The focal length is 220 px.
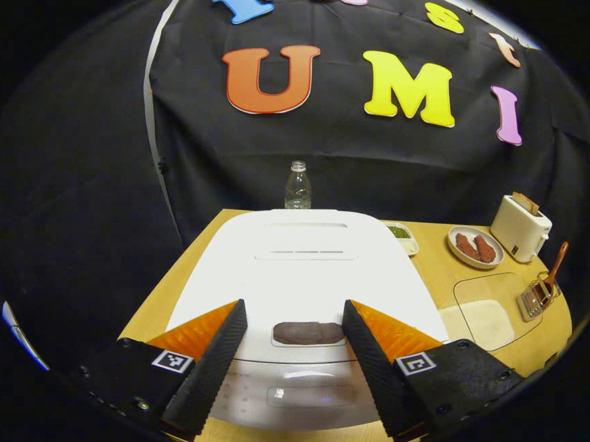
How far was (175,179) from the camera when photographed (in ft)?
2.247

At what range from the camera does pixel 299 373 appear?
0.370 feet

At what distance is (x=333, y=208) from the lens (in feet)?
2.245

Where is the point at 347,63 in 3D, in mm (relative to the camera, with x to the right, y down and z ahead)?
(152, -541, 470)

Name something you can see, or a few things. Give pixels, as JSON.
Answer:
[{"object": "rice cooker", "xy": [305, 271]}]

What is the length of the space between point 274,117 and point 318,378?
0.662 metres

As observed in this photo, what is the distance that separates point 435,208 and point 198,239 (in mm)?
779

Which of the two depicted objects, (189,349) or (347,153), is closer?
(189,349)

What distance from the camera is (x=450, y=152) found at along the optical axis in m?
0.551

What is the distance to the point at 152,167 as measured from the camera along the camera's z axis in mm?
616

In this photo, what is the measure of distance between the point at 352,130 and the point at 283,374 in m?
0.649

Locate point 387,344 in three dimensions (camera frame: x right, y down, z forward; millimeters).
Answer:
(47, 73, 87)

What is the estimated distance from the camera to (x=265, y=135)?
59.5 cm

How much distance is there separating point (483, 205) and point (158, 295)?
1069 millimetres

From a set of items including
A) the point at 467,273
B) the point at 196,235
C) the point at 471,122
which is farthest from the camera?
the point at 196,235

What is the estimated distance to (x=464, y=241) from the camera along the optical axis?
0.454 m

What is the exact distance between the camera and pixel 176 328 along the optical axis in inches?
3.96

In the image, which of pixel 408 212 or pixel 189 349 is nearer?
pixel 189 349
